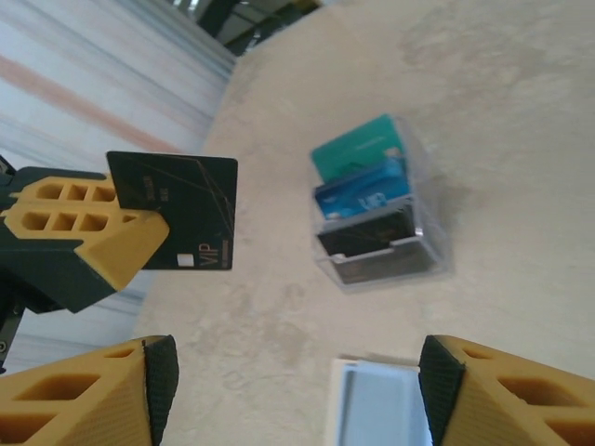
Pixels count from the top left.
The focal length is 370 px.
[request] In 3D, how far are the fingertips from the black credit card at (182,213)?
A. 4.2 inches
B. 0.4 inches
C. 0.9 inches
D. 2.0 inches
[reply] A
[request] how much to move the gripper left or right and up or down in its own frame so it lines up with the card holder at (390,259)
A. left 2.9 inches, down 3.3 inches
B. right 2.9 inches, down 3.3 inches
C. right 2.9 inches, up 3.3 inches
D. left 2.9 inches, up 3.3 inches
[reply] B
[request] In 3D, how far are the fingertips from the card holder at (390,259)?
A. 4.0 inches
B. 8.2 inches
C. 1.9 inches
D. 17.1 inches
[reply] B
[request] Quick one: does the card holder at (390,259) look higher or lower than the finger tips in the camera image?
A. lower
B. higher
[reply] B
